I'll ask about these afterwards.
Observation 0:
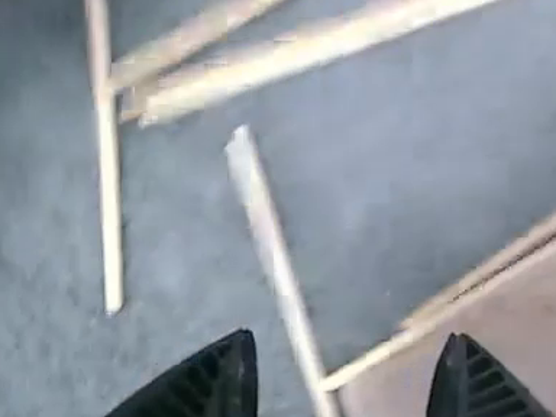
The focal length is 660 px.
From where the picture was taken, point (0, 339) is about 25 centimetres away.
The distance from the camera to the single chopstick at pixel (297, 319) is 27 centimetres.
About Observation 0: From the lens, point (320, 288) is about 28 centimetres away.
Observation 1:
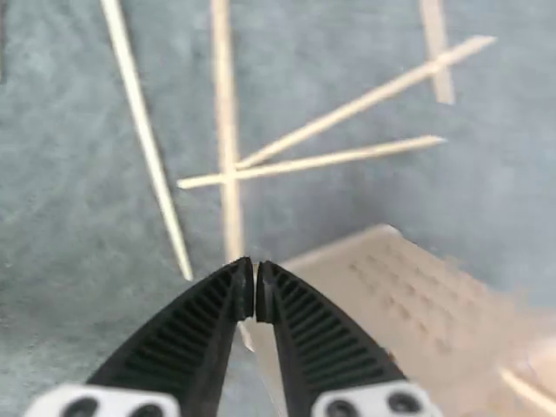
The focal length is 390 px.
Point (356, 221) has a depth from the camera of 33 centimetres.
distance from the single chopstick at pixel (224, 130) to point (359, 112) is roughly 11 centimetres
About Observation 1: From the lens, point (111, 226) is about 26 centimetres away.
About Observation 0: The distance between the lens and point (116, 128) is 26 centimetres.
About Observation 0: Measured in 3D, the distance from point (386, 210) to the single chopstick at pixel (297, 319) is 6 centimetres.
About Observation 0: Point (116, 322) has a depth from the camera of 26 centimetres.
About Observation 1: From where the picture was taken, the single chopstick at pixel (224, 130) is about 27 centimetres away.
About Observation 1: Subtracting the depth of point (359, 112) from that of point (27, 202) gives -7 centimetres.
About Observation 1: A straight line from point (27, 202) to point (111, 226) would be 5 centimetres long.
